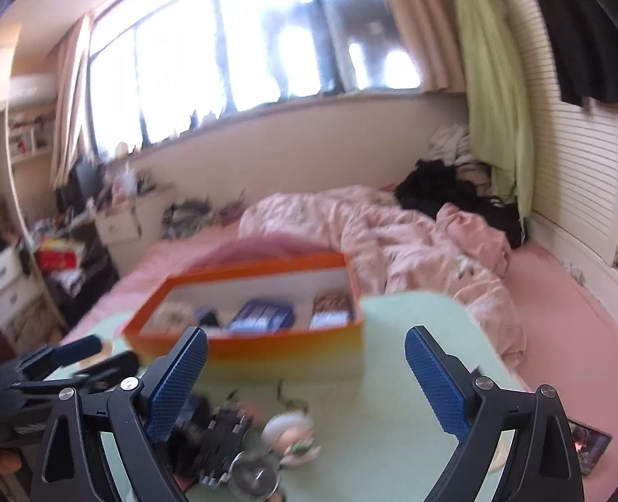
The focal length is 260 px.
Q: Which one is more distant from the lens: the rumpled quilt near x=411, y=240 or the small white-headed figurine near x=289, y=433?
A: The rumpled quilt.
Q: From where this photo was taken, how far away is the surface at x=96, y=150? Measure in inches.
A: 56.9 inches.
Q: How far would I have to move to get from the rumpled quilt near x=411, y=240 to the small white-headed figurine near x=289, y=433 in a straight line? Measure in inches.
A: 21.4 inches.
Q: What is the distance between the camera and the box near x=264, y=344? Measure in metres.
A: 0.190 metres.
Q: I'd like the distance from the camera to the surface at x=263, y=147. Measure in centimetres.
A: 131.8 centimetres.
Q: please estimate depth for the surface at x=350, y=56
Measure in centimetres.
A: 110.9 centimetres.
